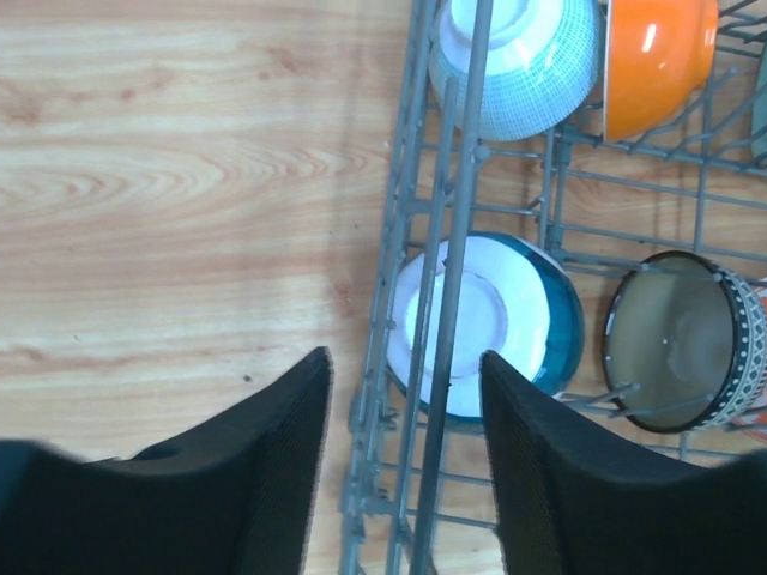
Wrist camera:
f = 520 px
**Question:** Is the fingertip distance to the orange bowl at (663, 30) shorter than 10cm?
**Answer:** nope

